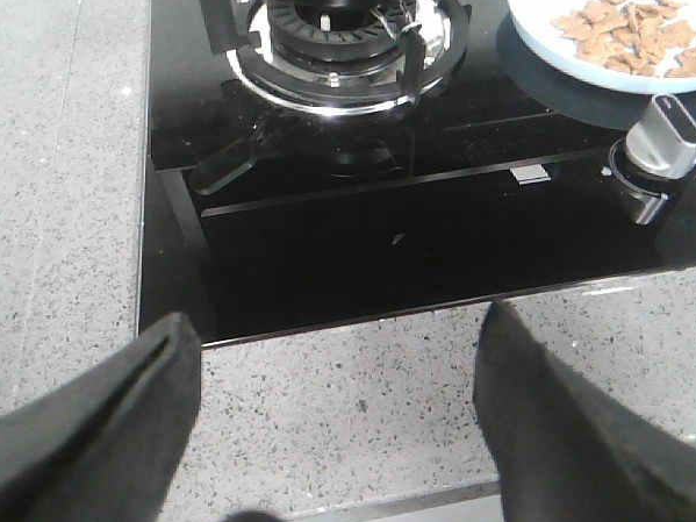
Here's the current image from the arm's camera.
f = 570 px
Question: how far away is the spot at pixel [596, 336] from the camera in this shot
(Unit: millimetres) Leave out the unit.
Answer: 298

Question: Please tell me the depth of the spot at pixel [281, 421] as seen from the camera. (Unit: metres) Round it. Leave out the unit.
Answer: 0.28

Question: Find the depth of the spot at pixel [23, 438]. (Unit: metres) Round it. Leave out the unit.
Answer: 0.07

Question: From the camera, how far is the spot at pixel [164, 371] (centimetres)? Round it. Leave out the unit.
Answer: 10

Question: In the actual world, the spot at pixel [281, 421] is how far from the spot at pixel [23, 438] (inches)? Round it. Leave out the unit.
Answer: 9

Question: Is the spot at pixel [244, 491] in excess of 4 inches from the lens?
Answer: Yes.

